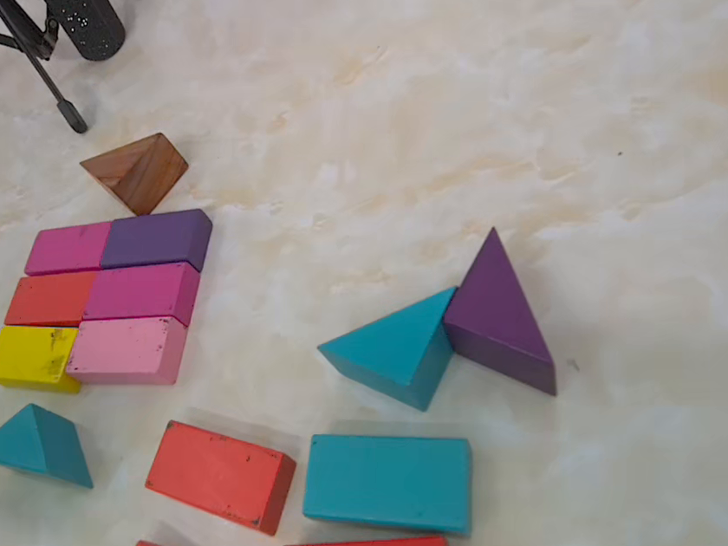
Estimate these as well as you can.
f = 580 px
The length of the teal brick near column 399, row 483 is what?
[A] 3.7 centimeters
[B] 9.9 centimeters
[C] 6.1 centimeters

C

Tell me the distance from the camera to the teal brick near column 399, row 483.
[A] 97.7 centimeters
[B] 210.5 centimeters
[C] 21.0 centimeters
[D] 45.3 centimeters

C

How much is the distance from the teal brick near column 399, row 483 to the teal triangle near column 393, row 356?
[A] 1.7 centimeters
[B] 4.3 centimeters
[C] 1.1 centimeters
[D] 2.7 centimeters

B

